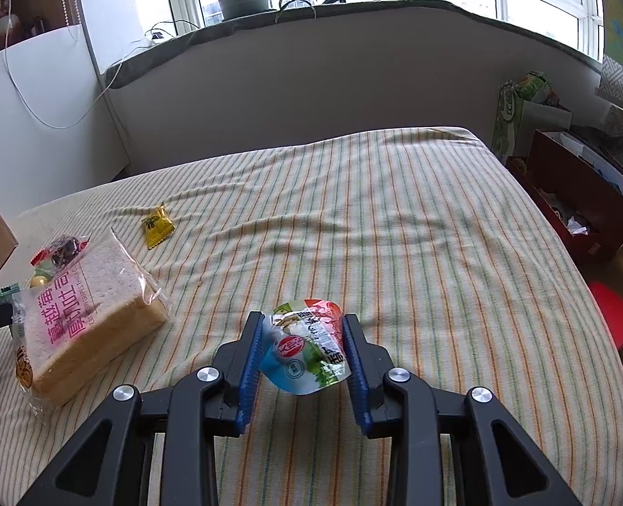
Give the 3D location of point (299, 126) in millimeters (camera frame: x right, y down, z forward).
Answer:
(-27, -311, 645)

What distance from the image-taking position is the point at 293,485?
3.26 inches

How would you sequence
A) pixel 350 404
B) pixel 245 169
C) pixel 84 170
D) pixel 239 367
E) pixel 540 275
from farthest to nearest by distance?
pixel 84 170, pixel 245 169, pixel 540 275, pixel 350 404, pixel 239 367

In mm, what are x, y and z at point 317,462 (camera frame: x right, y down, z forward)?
(3, 83, 89)

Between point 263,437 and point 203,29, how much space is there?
745 millimetres

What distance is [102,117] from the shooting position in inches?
23.03

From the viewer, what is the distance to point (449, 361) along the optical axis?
11.0cm

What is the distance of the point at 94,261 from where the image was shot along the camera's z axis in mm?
142

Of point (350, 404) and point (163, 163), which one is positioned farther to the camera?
point (163, 163)

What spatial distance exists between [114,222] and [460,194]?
0.319m

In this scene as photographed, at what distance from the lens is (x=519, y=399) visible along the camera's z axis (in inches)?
3.39

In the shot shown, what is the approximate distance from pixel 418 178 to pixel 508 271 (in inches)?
4.24

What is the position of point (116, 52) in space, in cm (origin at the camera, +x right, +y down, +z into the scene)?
(-60.7, -63.3, 55.7)

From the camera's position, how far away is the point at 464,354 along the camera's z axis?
11.1 cm

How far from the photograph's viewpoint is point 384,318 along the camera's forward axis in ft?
0.442

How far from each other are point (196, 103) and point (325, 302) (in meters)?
0.697

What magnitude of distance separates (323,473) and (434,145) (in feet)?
0.925

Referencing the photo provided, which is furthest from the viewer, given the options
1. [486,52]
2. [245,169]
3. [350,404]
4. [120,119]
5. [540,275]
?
[120,119]

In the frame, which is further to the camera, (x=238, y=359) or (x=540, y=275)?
(x=540, y=275)

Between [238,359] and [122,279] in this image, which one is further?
[122,279]

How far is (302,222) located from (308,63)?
1.744 ft

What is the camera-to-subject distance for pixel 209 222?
8.31 inches

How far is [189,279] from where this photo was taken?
170 mm
